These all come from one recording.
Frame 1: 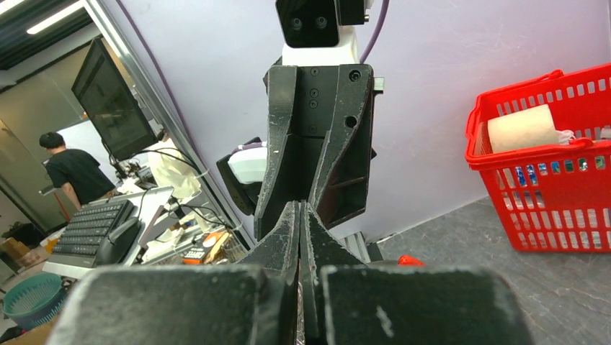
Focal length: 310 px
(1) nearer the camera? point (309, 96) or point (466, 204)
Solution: point (309, 96)
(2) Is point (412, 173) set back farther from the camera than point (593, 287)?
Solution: yes
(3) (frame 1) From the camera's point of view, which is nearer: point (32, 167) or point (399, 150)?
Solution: point (399, 150)
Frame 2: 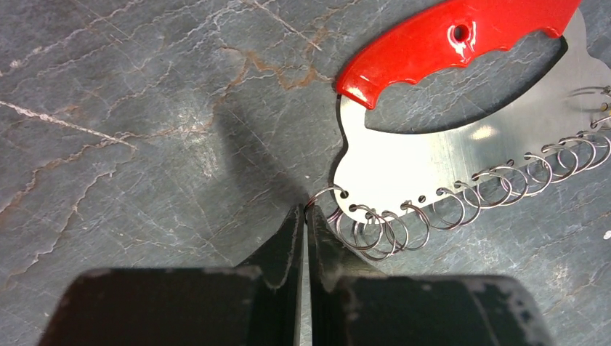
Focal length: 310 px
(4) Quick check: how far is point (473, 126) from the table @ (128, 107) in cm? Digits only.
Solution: 15.8
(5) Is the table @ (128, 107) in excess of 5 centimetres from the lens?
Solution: yes
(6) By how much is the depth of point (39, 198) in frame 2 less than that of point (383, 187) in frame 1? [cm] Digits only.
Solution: 70.4
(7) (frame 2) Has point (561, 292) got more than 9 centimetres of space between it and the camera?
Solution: yes
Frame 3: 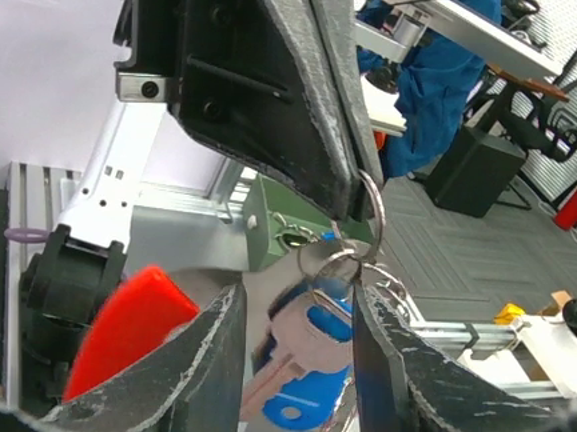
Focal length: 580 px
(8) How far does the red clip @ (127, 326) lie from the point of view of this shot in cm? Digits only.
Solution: 14.0
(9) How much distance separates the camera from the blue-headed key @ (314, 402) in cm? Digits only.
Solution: 16.2
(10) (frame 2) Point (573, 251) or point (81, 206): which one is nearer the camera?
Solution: point (81, 206)
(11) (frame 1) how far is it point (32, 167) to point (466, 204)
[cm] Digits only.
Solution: 560.9
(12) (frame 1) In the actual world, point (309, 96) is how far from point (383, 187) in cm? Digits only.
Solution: 66.1
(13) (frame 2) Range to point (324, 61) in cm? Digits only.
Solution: 13.5
